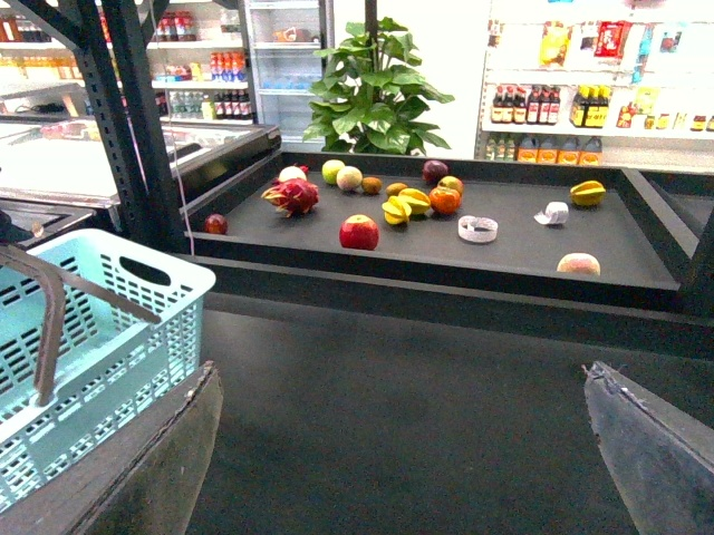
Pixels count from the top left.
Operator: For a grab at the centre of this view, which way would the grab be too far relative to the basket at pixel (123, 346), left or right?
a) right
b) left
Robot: a) right
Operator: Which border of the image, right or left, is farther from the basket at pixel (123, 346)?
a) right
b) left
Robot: a) right
